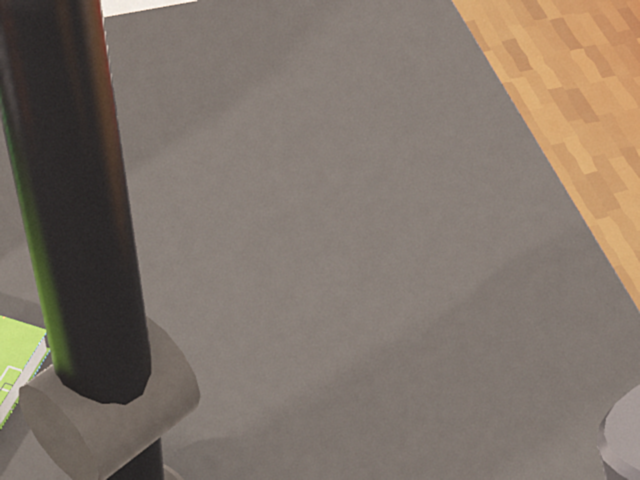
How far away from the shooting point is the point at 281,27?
1.050 metres

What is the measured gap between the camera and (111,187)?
56.2cm

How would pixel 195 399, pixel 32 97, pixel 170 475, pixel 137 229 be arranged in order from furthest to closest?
1. pixel 137 229
2. pixel 170 475
3. pixel 195 399
4. pixel 32 97

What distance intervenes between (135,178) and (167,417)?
0.312m

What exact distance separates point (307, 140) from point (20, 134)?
0.449 meters

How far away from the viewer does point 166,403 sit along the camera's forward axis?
2.155ft

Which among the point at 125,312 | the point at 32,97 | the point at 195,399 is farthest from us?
the point at 195,399

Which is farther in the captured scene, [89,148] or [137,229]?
[137,229]

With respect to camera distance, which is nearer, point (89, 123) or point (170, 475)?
point (89, 123)

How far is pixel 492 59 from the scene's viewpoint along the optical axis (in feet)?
7.407

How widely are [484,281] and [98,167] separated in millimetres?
391

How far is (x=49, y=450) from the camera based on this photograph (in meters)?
0.673

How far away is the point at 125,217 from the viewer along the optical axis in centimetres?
58.2

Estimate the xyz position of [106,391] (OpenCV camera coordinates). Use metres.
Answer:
(-0.090, 0.064, 0.634)

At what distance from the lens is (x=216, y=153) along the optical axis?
3.158ft

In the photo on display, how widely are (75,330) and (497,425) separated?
0.984 ft

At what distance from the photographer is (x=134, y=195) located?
0.935 m

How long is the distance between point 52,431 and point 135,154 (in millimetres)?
334

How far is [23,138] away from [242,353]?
33.7 centimetres

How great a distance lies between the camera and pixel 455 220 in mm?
928

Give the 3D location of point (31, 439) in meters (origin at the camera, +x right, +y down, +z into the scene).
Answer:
(-0.156, 0.108, 0.808)

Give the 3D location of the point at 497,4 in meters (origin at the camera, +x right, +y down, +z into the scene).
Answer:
(0.278, -0.369, 2.348)

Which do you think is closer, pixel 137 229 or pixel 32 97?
pixel 32 97
